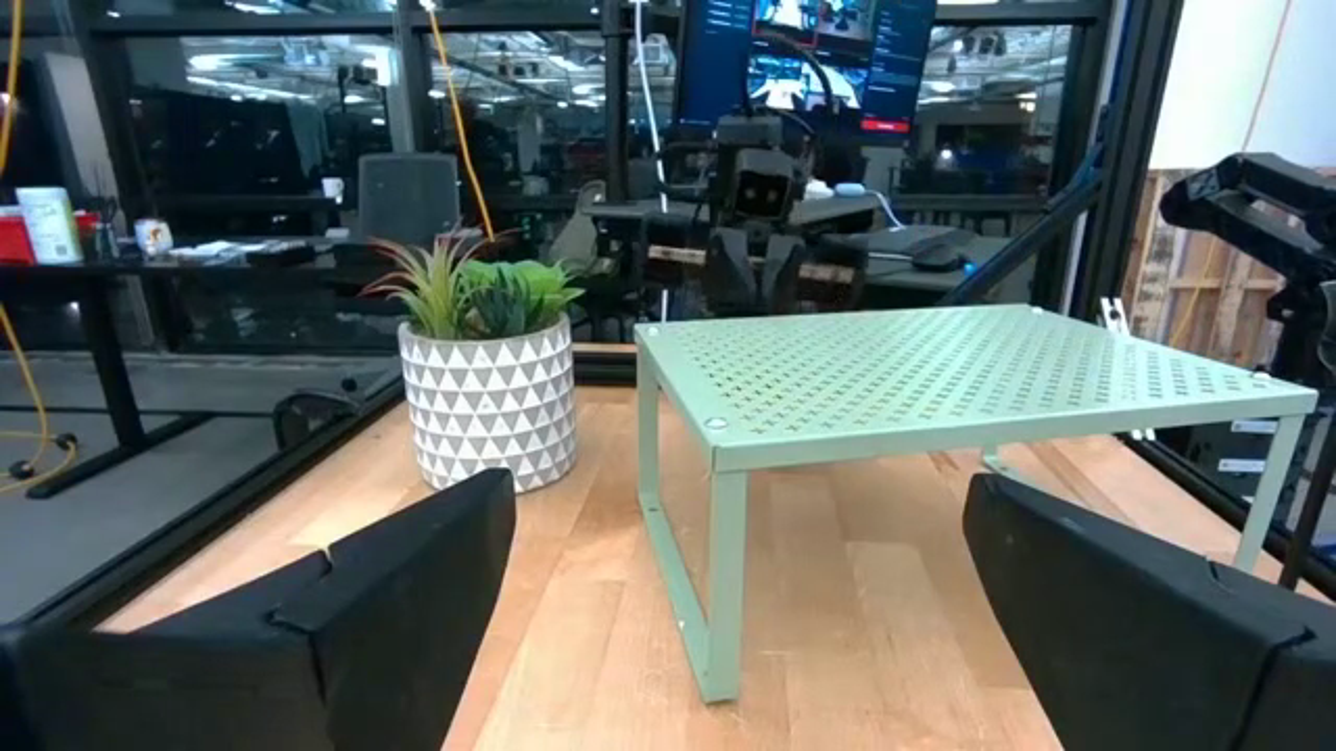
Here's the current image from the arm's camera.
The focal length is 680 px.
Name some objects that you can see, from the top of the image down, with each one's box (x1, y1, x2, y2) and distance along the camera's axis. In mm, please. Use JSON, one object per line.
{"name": "computer monitor", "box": [676, 0, 937, 146], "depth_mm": 1288}
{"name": "green succulent plant", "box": [363, 240, 582, 340], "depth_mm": 490}
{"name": "black computer mouse", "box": [912, 242, 969, 273], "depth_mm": 1137}
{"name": "black desk", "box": [0, 255, 384, 499], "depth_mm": 2150}
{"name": "white patterned plant pot", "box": [399, 317, 576, 492], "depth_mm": 493}

